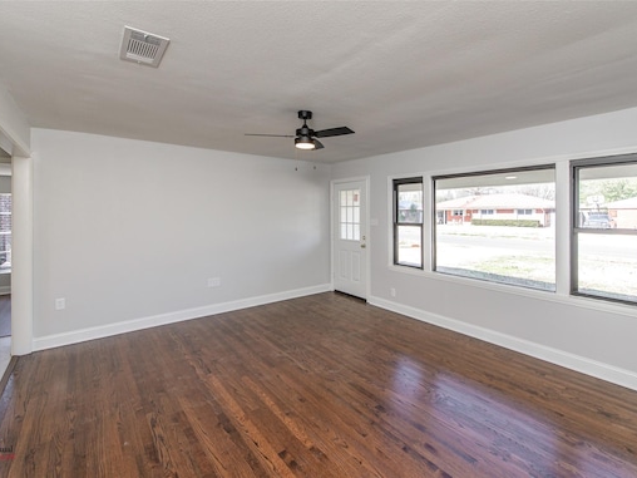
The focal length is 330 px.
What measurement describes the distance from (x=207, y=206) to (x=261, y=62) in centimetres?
323

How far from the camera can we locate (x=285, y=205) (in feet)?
18.9

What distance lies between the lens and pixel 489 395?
266 cm

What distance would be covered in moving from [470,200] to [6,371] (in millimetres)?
5212

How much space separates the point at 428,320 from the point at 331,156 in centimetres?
289

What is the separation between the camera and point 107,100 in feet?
9.58

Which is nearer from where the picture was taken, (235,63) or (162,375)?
(235,63)

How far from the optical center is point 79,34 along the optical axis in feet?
6.09

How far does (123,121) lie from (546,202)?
4.44 m

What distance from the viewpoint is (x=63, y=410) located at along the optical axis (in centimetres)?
273

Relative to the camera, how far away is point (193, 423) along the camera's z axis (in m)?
2.50

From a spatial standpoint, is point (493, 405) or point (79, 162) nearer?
point (493, 405)

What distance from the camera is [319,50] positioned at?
6.30 ft

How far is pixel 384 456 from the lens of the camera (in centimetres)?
206

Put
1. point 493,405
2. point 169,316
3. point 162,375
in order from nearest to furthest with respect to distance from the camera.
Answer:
1. point 493,405
2. point 162,375
3. point 169,316

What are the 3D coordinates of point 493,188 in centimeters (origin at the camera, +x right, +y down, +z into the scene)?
(214, -61, 390)

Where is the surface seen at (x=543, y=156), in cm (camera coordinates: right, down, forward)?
(232, -85, 325)

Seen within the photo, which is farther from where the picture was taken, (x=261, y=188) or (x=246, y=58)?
(x=261, y=188)

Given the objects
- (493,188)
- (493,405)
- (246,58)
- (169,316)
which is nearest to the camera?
(246,58)

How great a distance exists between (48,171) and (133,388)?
8.70ft

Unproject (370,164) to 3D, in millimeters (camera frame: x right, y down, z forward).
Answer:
(869, -1211, 5403)

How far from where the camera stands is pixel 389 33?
1.72 meters

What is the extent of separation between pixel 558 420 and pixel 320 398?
1780 millimetres
